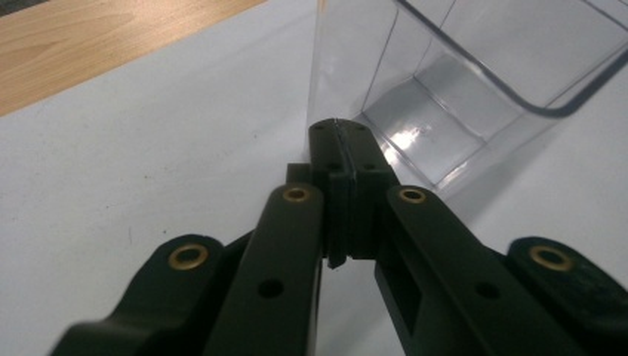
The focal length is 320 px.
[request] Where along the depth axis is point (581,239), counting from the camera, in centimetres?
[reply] 15 cm.
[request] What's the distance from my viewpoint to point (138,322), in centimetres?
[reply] I'd say 5 cm.
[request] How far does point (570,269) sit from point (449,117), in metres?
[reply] roughly 0.12 m
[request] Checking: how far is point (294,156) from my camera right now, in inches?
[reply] Estimated at 6 in.
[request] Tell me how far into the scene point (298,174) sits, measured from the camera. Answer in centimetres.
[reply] Estimated at 10 cm.
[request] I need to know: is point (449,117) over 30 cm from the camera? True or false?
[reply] False
